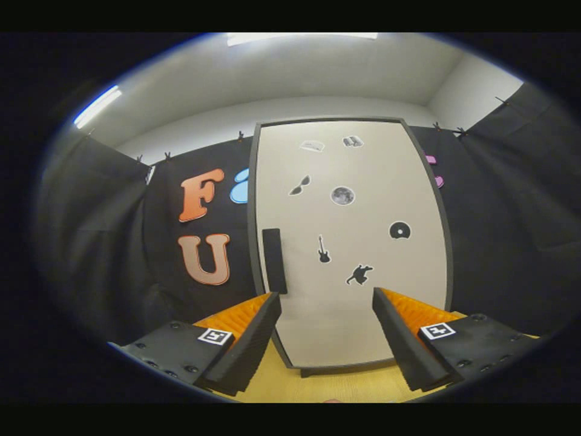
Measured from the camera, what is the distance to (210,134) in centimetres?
150.5

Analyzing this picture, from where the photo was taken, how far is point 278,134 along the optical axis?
0.44 meters

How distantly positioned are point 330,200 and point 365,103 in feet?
5.93

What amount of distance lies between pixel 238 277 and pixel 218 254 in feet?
0.50

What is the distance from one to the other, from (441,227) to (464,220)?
66.6 centimetres

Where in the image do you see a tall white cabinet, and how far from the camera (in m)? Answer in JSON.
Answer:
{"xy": [349, 241], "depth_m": 0.350}

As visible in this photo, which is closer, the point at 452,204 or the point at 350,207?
the point at 350,207

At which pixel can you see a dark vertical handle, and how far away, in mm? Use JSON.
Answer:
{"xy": [274, 260], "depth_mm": 353}

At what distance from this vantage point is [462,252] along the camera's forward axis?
66.9 centimetres

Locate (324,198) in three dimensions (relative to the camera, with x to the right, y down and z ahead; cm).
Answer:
(6.4, -4.3, 37.9)

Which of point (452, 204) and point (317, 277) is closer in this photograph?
point (317, 277)

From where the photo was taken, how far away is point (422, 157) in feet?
1.21

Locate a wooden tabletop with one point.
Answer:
[319,384]

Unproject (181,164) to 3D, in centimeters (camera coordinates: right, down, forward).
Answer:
(-66.3, -36.6, 102.4)

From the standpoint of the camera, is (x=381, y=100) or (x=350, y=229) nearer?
(x=350, y=229)

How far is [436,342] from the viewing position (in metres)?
0.05

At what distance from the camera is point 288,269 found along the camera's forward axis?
0.36 meters

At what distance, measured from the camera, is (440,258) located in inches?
12.10

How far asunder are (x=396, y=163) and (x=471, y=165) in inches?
37.19

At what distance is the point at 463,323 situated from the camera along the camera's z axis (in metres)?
0.05
